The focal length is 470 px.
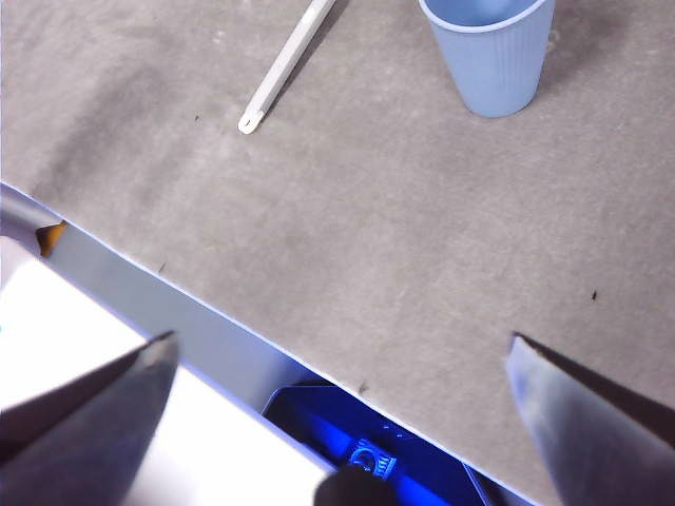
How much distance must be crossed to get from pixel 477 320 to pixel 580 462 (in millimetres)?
239

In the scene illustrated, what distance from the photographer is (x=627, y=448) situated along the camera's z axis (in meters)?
0.073

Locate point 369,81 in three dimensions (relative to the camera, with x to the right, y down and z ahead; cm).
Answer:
(2.1, -14.9, 41.9)

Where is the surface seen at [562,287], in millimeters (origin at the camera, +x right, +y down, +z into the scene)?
(139, 23, 307)

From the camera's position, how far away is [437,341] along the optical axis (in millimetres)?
325

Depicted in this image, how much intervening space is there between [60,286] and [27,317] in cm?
4.7

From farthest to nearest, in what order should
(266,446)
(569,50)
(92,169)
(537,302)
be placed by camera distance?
1. (92,169)
2. (569,50)
3. (266,446)
4. (537,302)

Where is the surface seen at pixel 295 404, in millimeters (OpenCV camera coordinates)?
(-111, 338, 1051)

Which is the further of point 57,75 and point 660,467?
point 57,75

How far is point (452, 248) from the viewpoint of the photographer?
342 mm

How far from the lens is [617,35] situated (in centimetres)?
35.0

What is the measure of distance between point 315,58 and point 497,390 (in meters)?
0.333

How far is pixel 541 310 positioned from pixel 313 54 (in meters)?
0.312

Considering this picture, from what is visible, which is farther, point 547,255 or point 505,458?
point 547,255

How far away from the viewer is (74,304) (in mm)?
453

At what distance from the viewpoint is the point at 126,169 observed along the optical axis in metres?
0.494

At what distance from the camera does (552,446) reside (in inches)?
3.69

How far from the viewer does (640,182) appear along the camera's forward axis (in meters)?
0.311

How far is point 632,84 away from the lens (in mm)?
335

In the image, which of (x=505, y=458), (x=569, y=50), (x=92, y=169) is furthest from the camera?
(x=92, y=169)

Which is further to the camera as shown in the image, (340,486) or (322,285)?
(322,285)

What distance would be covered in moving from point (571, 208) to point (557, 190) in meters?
0.016

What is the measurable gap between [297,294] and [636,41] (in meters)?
0.311
